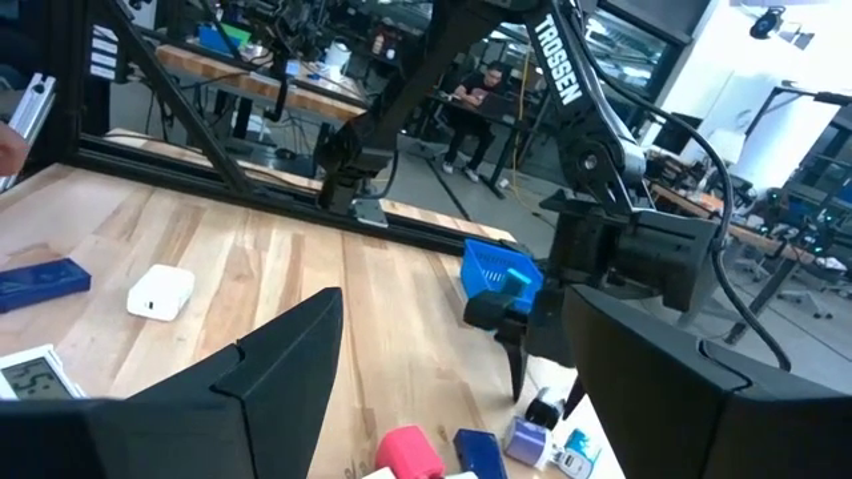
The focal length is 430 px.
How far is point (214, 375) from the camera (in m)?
0.06
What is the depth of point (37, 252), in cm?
39.9
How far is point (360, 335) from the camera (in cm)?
46.3
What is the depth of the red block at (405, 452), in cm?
31.9
